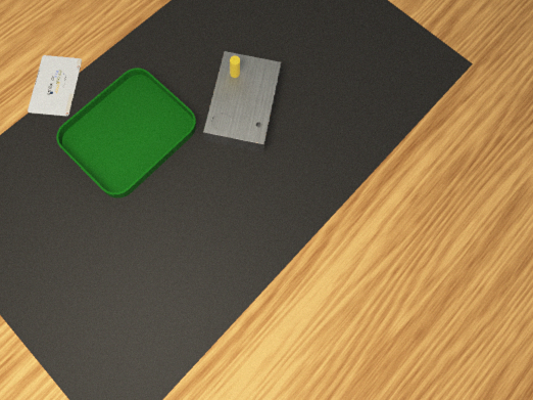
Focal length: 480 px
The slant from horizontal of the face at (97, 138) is 0°.
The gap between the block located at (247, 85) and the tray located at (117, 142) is 14 mm.
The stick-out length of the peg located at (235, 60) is 32 mm.
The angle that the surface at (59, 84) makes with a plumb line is 90°.
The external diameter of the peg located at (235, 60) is 13 mm.
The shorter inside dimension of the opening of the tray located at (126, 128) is 118 mm.
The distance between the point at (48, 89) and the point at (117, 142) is 124 mm.
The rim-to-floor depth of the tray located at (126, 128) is 14 mm.
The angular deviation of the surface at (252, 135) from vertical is 89°.
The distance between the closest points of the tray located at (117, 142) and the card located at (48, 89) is 14 mm.
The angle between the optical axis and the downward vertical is 15°.
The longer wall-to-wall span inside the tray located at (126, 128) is 142 mm.
